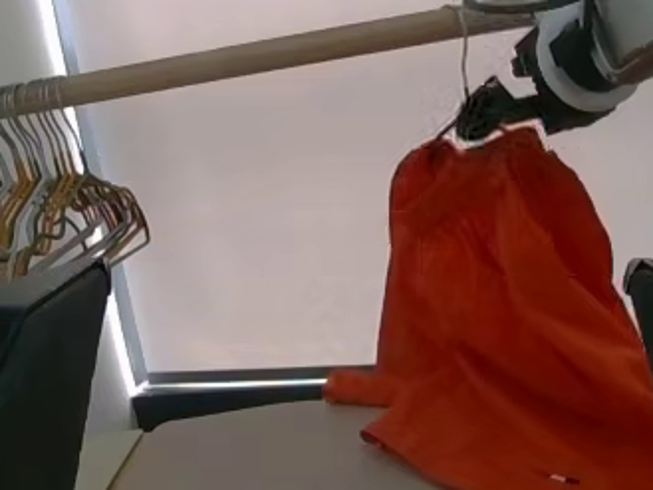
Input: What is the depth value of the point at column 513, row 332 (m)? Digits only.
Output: 0.548
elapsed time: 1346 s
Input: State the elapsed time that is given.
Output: 1346 seconds
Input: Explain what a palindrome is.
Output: A palindrome is a word or phrase that reads the same forwards and backwards.
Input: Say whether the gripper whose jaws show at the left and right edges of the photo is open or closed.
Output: The gripper is open, with its jaws wide apart.
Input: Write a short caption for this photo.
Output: A garment hangs from a wooden rod near a robot arm, with a cluster of empty hangers to the left.
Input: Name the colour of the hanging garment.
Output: Orange-red
